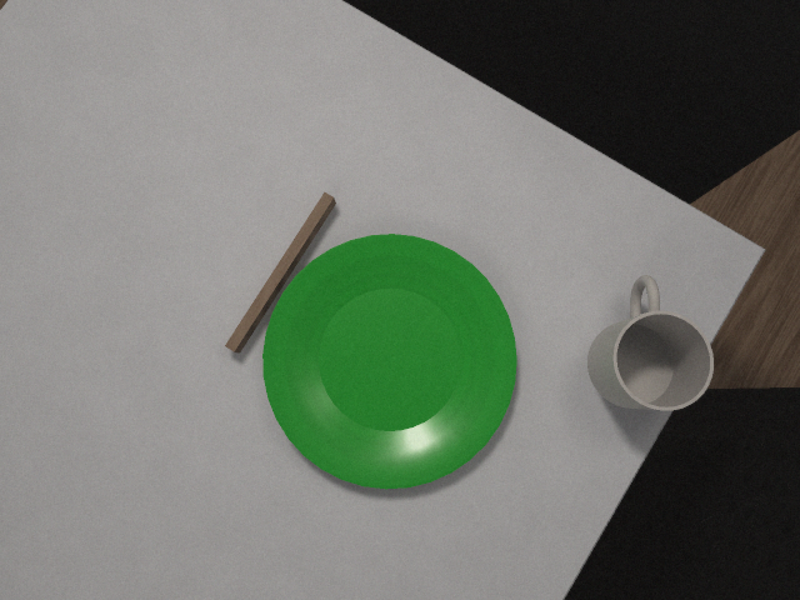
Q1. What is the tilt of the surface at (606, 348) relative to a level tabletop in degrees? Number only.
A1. 90

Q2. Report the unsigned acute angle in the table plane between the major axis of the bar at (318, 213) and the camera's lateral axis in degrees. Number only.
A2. 59

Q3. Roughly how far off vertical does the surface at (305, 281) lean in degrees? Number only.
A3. 73

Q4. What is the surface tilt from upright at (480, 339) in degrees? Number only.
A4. 72

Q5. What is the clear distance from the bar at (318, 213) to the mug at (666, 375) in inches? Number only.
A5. 11

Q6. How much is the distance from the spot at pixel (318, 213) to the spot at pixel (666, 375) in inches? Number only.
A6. 14

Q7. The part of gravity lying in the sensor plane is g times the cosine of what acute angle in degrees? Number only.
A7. 82

